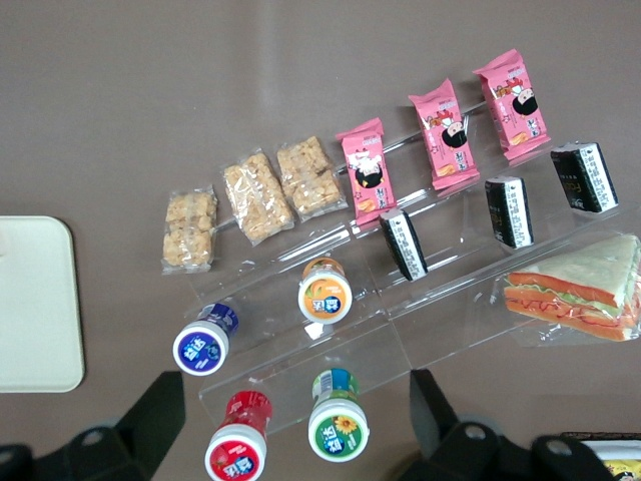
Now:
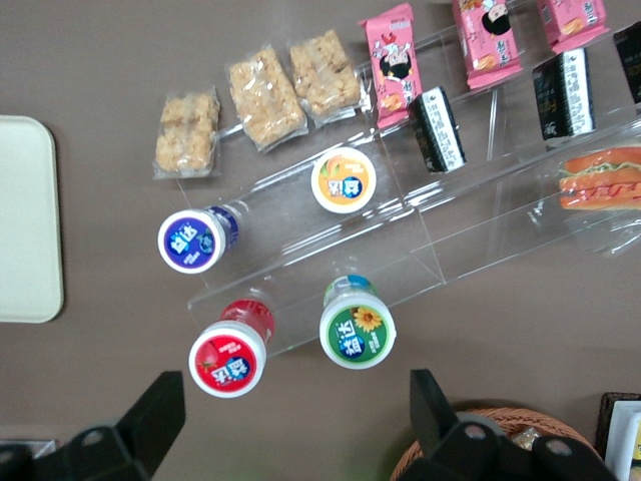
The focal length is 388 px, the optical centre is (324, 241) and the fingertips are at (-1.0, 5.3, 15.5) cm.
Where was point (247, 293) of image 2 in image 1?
[248, 383]
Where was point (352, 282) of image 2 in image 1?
[334, 382]
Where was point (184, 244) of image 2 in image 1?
[195, 353]
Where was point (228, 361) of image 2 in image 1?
[236, 459]
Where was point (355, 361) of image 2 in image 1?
[337, 456]
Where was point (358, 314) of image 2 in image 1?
[338, 421]
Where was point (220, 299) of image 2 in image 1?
[225, 389]
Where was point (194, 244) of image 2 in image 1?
[203, 352]
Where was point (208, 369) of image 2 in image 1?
[221, 466]
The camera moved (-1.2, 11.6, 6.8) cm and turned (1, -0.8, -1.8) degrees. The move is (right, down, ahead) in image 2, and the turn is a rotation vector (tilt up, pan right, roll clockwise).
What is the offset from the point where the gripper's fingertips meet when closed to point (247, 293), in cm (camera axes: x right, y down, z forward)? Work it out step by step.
Same point in image 1: (248, 383)
Lens distortion: small
Without the rotation = (248, 383) rotated by (-1, 0.8, 1.8) degrees = (249, 388)
Disparity in y = 388 - 293 = 95 px
Pixels from centre = 388 - 241 = 147 px
Depth = (focal length * move down - pixels from centre * move ahead) / disparity = (388 * 11.6 - 147 * 6.8) / 95 = (4500.8 - 999.6) / 95 = 3501.2 / 95 = 36.9 cm
Right of the camera = (x - centre x) * depth / focal length = (247 - 324) * 36.9 / 388 = -7.3 cm
Down from the camera = (y - centre y) * depth / focal length = (293 - 241) * 36.9 / 388 = 4.9 cm
Offset = (right, down, depth) - fingertips = (-7.3, 4.9, 36.9) - (-1.0, 5.3, 15.5) = (-6.3, -0.4, 21.4) cm
If I closed now, would that point be between the fingertips? no
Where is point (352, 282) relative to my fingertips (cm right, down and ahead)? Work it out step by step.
Same point in image 1: (334, 382)
Lens distortion: small
Without the rotation = (334, 382) rotated by (-1, 0.8, 1.8) degrees = (335, 390)
Disparity in y = 390 - 282 = 108 px
Pixels from centre = 390 - 241 = 149 px
Depth = (focal length * move down - pixels from centre * move ahead) / disparity = (388 * 11.6 - 149 * 6.8) / 108 = (4500.8 - 1013.2) / 108 = 3487.6 / 108 = 32.3 cm
Right of the camera = (x - centre x) * depth / focal length = (352 - 324) * 32.3 / 388 = 2.3 cm
Down from the camera = (y - centre y) * depth / focal length = (282 - 241) * 32.3 / 388 = 3.4 cm
Offset = (right, down, depth) - fingertips = (2.3, 3.4, 32.3) - (-1.0, 5.3, 15.5) = (3.3, -1.9, 16.8) cm
If I closed now, would that point be between the fingertips? no
